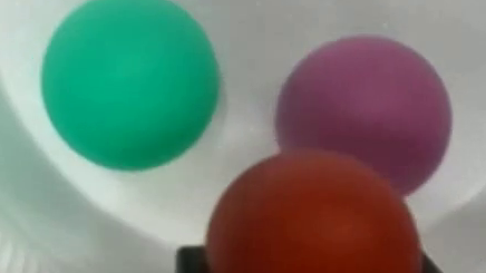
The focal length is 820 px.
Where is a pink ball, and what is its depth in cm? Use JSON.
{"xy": [363, 109], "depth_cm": 17.0}
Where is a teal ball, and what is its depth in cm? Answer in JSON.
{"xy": [129, 83], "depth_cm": 17.2}
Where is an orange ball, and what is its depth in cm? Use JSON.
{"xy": [313, 254], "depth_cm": 13.6}
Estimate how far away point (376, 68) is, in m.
0.17
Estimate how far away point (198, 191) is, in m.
0.21
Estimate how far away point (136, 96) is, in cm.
17.2
